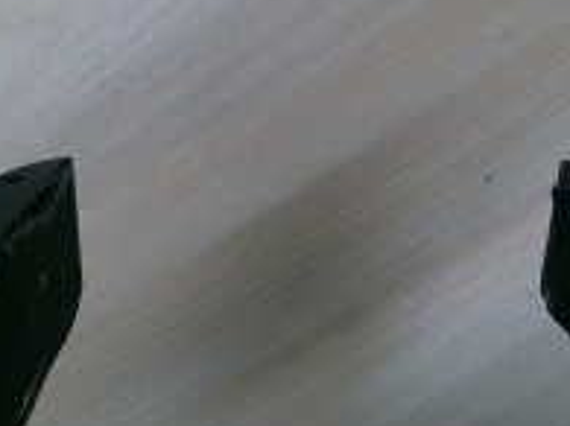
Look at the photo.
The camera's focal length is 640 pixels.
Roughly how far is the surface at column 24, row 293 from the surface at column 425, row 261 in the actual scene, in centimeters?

10.2cm.

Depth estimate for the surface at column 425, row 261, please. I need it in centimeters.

15.7cm.

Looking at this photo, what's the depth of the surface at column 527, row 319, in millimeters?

156mm.

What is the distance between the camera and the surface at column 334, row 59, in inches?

6.2in.

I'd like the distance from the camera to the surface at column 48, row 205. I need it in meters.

0.087m.

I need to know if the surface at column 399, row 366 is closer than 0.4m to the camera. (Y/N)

Y.

